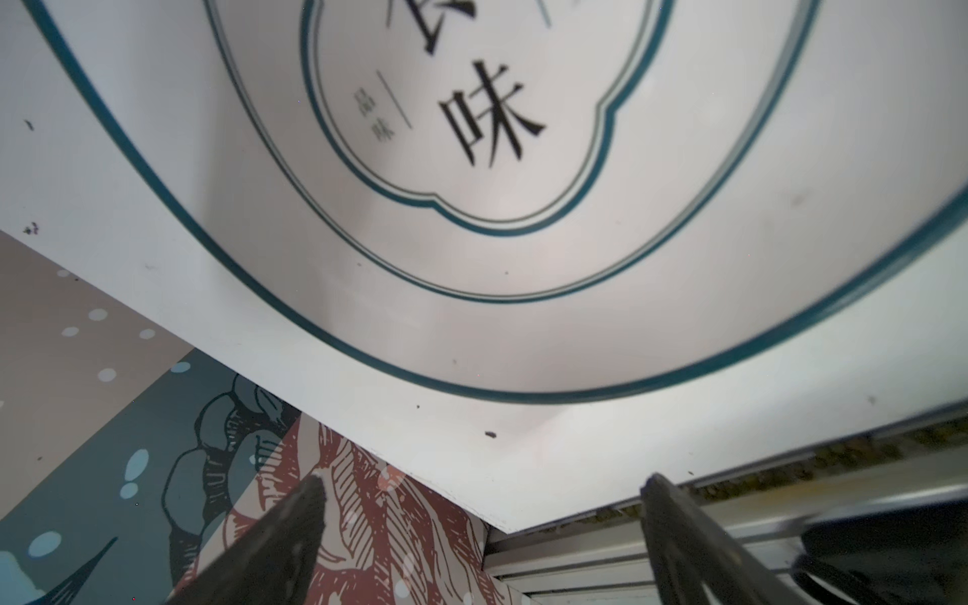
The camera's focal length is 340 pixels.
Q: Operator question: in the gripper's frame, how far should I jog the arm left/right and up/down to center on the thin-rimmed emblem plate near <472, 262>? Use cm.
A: 0.1 cm to the left, 5.2 cm up.
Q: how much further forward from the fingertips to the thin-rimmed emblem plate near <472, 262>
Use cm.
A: 2.8 cm.
